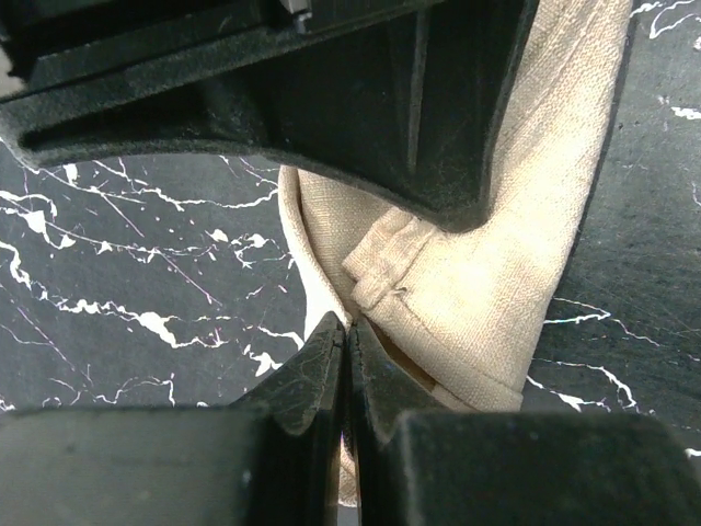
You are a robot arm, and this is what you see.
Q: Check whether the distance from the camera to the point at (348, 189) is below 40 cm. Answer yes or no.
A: yes
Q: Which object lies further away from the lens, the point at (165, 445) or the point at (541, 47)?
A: the point at (541, 47)
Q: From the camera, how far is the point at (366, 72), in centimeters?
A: 10.0 cm
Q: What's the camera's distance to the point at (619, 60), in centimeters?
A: 13.5 cm
